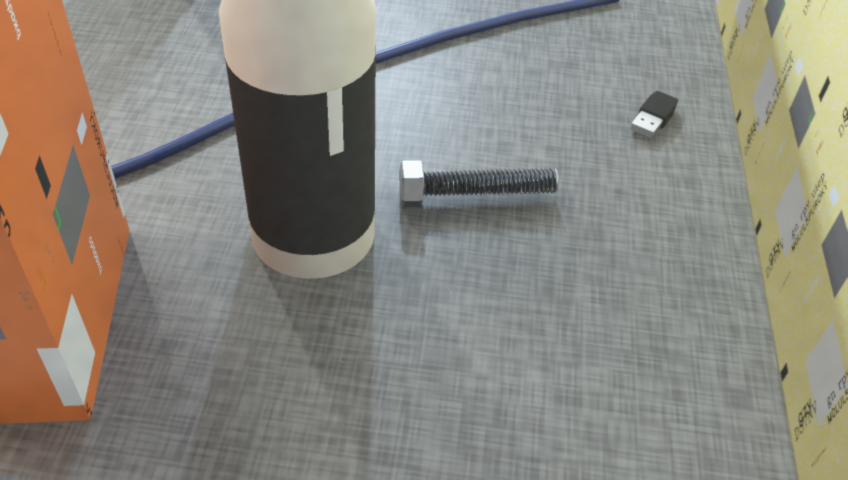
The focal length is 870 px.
Q1. What is the distance between the camera and the USB stick near column 654, row 114?
A1. 44.5 cm.

Q2. Does the surface at column 214, row 186 appear closer to the camera than the surface at column 258, row 18 in this picture?
A2. No.

Q3. What distance is the bolt near column 471, row 182 from the camera at?
A3. 39.6 cm.

Q4. If you measured from the camera, would the surface at column 356, row 5 or the surface at column 171, row 340 be closer?
A4. The surface at column 356, row 5.

Q5. How far into the scene is the surface at column 738, row 62, counting from the camera?
A5. 105.5 cm.

Q6. Estimate the true distance between the bolt near column 471, row 182 and the USB stick near column 654, row 114.
A6. 11.4 cm.

